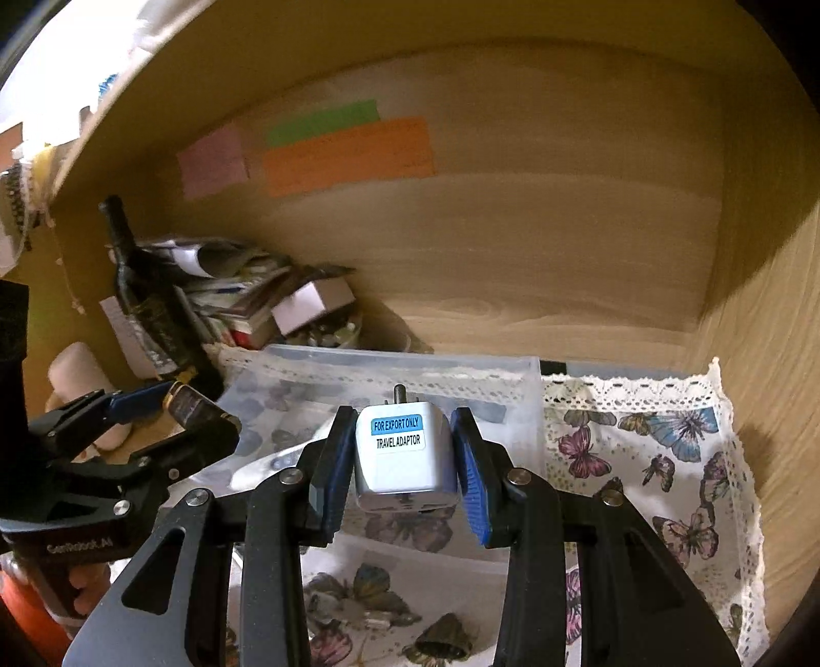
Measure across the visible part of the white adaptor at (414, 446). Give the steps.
Physical span ~ 2.9 cm
Edges: (356, 453), (452, 443)
Span in the image = sqrt((452 - 356)**2 + (453 - 443)**2) = 97 px
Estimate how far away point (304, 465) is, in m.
0.08
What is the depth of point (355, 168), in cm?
29.8
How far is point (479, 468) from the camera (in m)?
0.08
